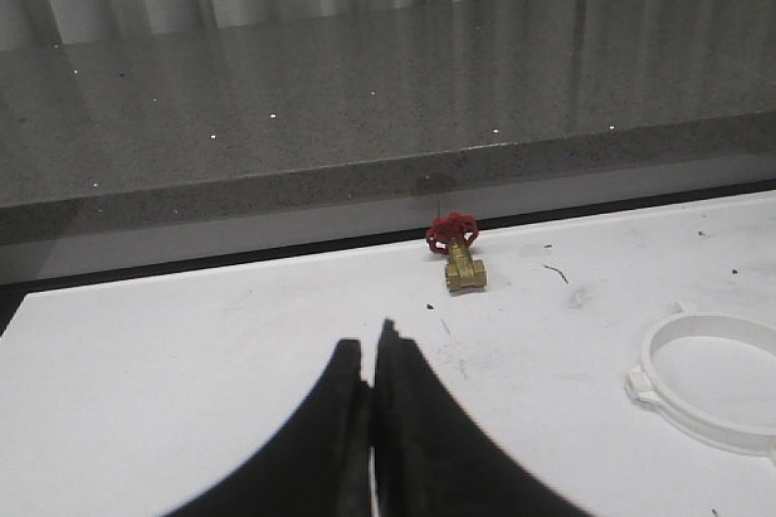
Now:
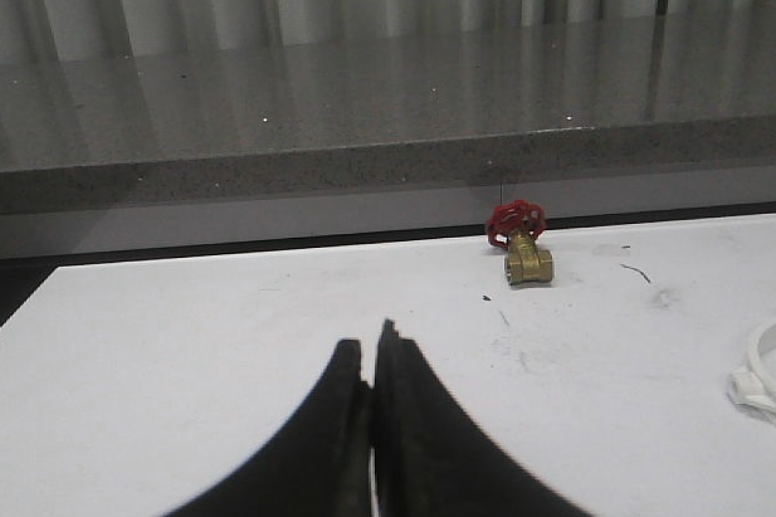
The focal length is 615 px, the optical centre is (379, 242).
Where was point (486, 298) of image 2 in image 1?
[429, 307]
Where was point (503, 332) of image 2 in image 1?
[445, 341]
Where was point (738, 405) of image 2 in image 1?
[634, 400]
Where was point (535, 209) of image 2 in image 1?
[468, 220]
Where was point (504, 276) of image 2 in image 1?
[444, 283]
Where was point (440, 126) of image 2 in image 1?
[381, 142]
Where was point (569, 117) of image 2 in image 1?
[496, 130]
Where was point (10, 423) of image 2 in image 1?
[16, 462]
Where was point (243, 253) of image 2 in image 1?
[204, 269]
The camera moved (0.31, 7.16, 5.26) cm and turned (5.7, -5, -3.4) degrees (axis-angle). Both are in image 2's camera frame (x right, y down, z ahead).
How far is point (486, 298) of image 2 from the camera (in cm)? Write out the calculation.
Same point in image 1: (429, 307)
Lens distortion: small
Without the rotation = (429, 307) rotated by (-5.7, 5, 3.4) degrees = (479, 375)
Parallax in y = 375 - 298 = 77 px
Pixels from centre = 375 - 242 = 133 px
Depth = (focal length × move down - pixels from centre × move ahead) / parallax = (615 × 7.16 - 133 × 5.26) / 77 = (4403.4 - 699.58) / 77 = 3703.82 / 77 = 48.1 cm
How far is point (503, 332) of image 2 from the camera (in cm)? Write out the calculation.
Same point in image 1: (445, 341)
Lens distortion: small
Without the rotation = (445, 341) rotated by (-5.7, 5, 3.4) degrees = (494, 412)
Parallax in y = 412 - 332 = 80 px
Pixels from centre = 412 - 242 = 170 px
Depth = (focal length × move down - pixels from centre × move ahead) / parallax = (615 × 7.16 - 170 × 5.26) / 80 = (4403.4 - 894.2) / 80 = 3509.2 / 80 = 43.9 cm
